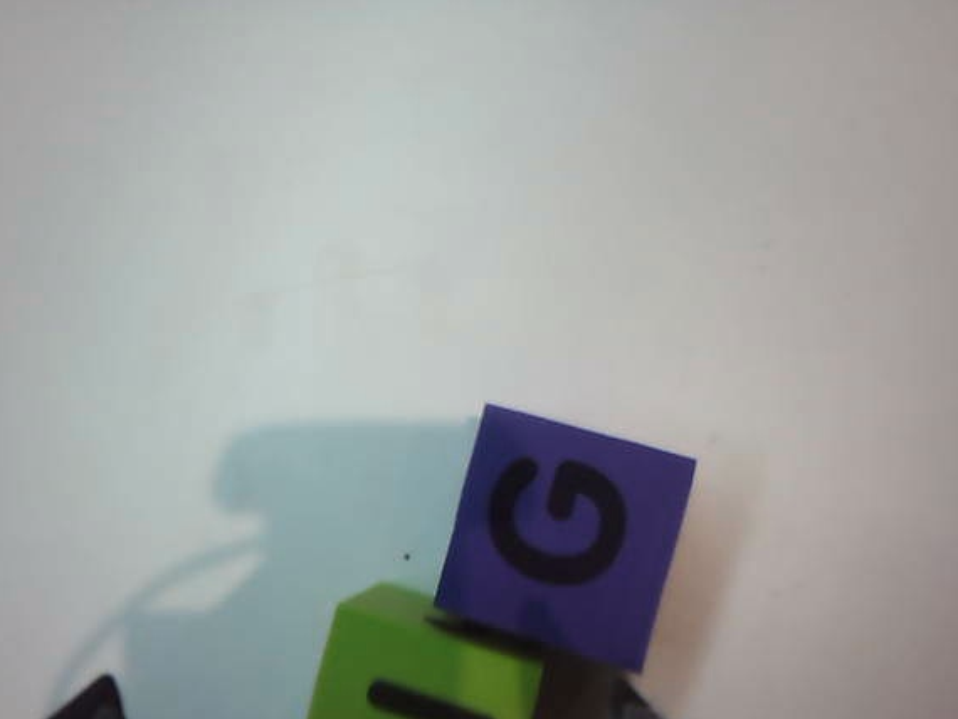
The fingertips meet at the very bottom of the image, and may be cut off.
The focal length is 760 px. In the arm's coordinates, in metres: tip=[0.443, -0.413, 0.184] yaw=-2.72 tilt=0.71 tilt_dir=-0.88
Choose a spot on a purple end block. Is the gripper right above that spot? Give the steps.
Purple end block: pixel (572, 513)
Going straight down, the gripper lands at: (471, 631)
Gap right in the picture ~ 0.023 m
Gap up in the picture ~ 0.027 m
Picture right, in the arm's axes = (cos(yaw), sin(yaw)) = (cos(-2.72), sin(-2.72)) = (-0.912, -0.409)
Picture up, in the arm's axes = (-sin(yaw), cos(yaw)) = (0.409, -0.912)
Move = gap right * picture right + gap up * picture up = 0.023 * (-0.912, -0.409) + 0.027 * (0.409, -0.912) = (-0.010, -0.034) m
Target = tip + move = (0.443, -0.413) + (-0.010, -0.034) = (0.433, -0.447) m
Length of the move = sqrt((-0.010)**2 + (-0.034)**2) = 0.035 m
Lined up (within 0.02 m)? 0.035 >= 0.02, so no
